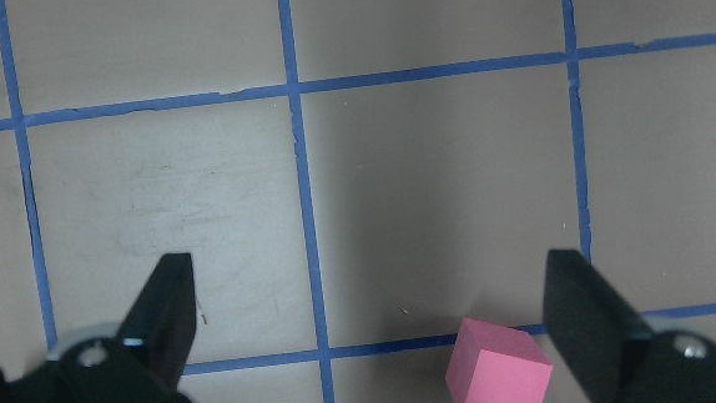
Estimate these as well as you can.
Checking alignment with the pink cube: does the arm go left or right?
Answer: right
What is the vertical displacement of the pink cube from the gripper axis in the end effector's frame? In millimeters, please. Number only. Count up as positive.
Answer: -212
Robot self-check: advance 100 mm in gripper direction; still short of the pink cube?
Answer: yes
